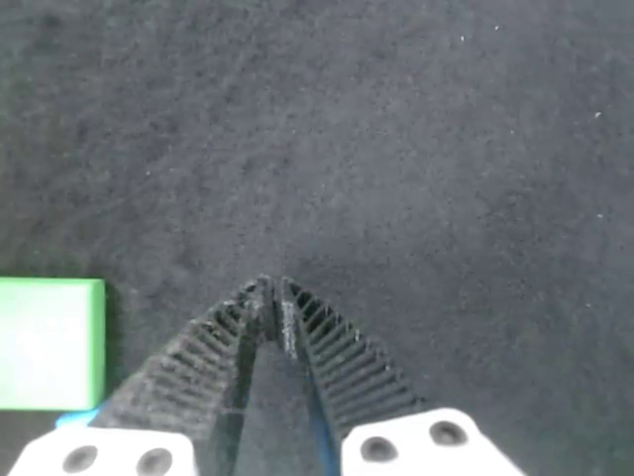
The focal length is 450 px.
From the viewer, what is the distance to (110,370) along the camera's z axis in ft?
0.435

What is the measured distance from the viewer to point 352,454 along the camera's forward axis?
7.1 cm

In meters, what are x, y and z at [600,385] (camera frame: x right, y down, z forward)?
(0.090, 0.048, 0.141)

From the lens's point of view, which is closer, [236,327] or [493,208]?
[236,327]

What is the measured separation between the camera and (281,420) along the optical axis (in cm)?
13.6

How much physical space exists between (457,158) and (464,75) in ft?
0.080

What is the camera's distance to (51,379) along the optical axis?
122 millimetres

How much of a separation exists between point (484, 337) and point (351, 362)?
6.4 centimetres

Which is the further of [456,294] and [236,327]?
[456,294]

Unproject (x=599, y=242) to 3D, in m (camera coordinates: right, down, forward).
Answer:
(0.088, 0.004, 0.138)

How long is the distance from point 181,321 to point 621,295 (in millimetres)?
134

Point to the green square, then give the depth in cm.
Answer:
(51, 341), 12.2 cm

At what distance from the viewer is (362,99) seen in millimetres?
133

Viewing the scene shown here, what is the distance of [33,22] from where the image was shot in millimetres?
128

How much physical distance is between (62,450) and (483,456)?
0.066 meters

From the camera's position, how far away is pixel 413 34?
0.133 meters

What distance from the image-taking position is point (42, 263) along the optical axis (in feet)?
0.428
